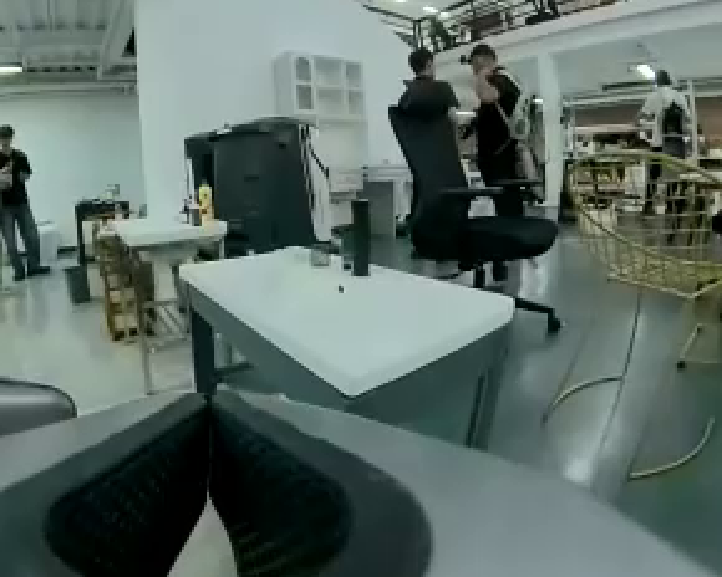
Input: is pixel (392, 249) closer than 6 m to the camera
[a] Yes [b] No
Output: a
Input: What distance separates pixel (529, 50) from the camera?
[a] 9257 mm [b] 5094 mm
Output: b
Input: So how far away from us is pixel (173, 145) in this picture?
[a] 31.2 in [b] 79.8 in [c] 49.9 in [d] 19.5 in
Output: b
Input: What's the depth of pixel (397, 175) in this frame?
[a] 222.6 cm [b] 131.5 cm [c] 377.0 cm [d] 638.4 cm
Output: c
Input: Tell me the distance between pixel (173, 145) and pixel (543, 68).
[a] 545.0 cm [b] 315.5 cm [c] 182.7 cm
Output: a
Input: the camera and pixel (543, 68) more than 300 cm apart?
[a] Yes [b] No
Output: a
